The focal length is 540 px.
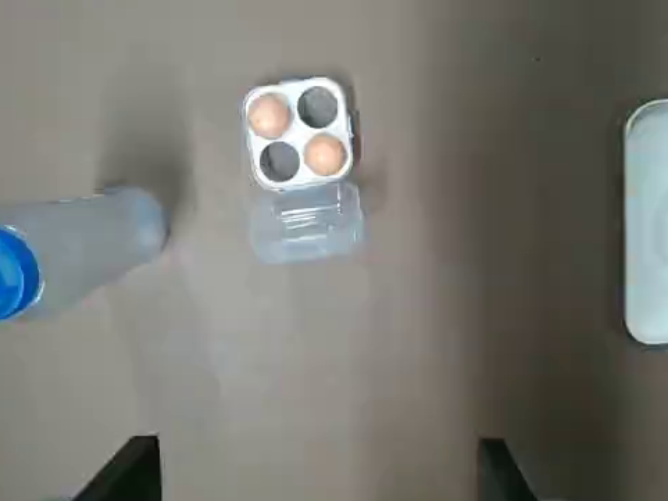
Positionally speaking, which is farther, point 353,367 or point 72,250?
point 353,367

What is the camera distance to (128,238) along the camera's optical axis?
504 millimetres

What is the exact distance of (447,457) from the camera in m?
0.63

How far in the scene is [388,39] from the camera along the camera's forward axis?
556 mm

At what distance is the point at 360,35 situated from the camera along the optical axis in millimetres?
556

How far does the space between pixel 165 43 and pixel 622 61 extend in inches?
18.55

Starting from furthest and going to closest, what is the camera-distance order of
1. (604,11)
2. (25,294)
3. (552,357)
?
(552,357) → (604,11) → (25,294)

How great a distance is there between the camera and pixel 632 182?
57.2 centimetres

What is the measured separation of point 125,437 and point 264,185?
13.69 inches

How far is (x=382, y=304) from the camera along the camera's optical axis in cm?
60.2

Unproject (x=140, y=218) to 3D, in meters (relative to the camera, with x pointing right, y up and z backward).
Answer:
(-0.190, 0.031, -0.538)

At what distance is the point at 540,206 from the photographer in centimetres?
58.0

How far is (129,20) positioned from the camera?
0.56 m

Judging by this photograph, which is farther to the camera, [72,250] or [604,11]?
[604,11]

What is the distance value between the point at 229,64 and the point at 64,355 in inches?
14.81

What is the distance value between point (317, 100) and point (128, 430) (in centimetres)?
43.7

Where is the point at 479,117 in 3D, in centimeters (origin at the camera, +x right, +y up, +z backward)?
(15.3, 14.0, -56.6)

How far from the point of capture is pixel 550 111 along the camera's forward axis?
563 millimetres

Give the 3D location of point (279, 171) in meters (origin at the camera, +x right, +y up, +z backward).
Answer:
(-0.055, 0.081, -0.561)

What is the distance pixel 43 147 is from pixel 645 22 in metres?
0.64

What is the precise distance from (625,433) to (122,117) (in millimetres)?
674

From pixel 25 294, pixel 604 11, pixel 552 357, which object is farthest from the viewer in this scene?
pixel 552 357

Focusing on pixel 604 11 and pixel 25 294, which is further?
pixel 604 11
